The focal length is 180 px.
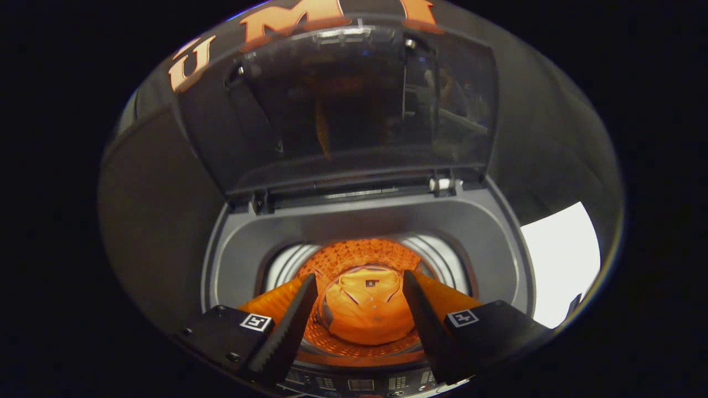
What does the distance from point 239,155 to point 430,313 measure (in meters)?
0.295

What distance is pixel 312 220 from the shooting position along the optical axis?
0.714 ft

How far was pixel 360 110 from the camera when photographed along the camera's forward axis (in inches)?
7.19

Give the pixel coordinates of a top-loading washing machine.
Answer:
(487, 243)

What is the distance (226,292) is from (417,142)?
1.097 feet

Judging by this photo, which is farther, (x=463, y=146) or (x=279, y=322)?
(x=463, y=146)

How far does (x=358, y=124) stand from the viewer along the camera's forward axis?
193 mm

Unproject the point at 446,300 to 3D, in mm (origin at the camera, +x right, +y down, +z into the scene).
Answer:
(58, 76, 90)

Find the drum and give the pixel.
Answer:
(359, 251)

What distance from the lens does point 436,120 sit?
0.185m

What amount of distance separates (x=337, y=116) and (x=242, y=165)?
15.9 centimetres

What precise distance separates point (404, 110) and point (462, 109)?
0.264 feet

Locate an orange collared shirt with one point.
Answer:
(368,312)

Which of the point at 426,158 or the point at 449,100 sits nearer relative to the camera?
the point at 449,100

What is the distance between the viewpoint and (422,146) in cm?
21.2

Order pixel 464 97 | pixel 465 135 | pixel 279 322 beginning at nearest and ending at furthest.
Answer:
pixel 279 322 → pixel 464 97 → pixel 465 135

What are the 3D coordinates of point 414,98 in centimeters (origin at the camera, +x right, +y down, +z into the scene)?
(6.6, -14.1, 16.8)

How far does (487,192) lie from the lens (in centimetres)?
24.1

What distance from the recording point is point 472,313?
63 mm

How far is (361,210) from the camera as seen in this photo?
0.686 ft
